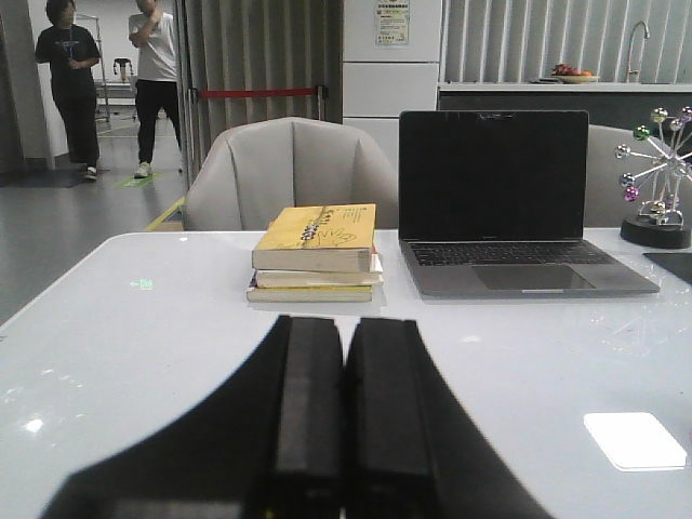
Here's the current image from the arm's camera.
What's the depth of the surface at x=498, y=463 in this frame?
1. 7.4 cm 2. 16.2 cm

1. 7.4 cm

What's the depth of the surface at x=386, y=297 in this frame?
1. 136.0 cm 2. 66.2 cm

2. 66.2 cm

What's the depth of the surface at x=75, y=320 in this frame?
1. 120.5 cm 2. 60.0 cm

2. 60.0 cm

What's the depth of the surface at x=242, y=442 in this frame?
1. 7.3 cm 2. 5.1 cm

1. 7.3 cm

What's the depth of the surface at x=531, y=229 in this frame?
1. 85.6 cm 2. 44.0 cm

1. 85.6 cm

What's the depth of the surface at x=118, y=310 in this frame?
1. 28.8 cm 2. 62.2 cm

2. 62.2 cm

